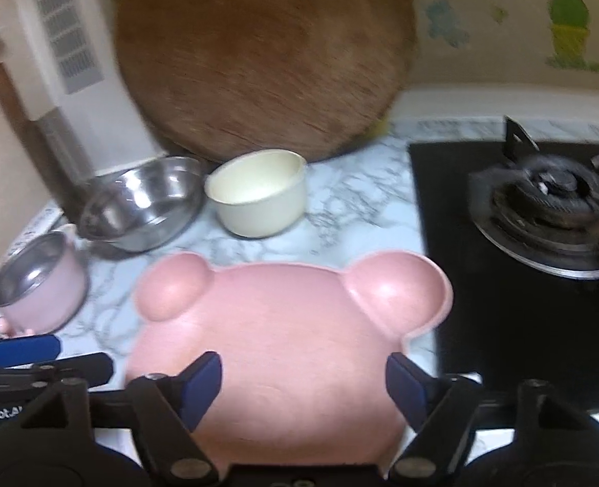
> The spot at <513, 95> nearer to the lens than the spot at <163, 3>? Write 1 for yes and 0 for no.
0
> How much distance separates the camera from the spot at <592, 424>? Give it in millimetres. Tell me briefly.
Somewhere near 59 mm.
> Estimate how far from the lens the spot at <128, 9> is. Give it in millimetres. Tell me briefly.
About 378 mm from the camera.
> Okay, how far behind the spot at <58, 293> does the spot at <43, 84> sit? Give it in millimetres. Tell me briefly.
107 mm, approximately.
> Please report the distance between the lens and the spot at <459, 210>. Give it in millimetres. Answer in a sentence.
It's 379 mm away.
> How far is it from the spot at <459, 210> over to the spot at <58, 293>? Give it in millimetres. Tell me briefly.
approx 438 mm
